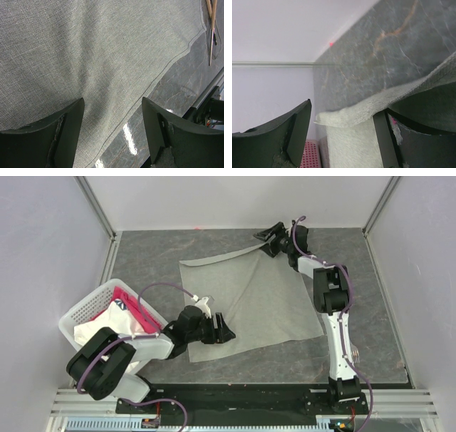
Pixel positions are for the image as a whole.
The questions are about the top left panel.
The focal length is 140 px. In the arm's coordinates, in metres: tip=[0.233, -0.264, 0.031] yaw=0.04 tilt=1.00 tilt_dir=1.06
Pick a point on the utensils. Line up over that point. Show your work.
Utensils: at (212, 24)
Where the gripper would land: (99, 98)
Gap right in the picture ≈ 0.363 m
Gap up in the picture ≈ 0.164 m
Picture right, in the arm's axes = (cos(yaw), sin(yaw)) = (cos(0.04), sin(0.04)) = (0.999, 0.040)
Picture up, in the arm's axes = (-sin(yaw), cos(yaw)) = (-0.040, 0.999)
Move = gap right · picture right + gap up · picture up = 0.363 · (0.999, 0.040) + 0.164 · (-0.040, 0.999) = (0.356, 0.178) m
Target = tip + move = (0.233, -0.264) + (0.356, 0.178) = (0.589, -0.086) m
Distance to move = √(0.356² + 0.178²) = 0.398 m
Lined up before moving (within 0.02 m)? 0.398 ≥ 0.02, so no
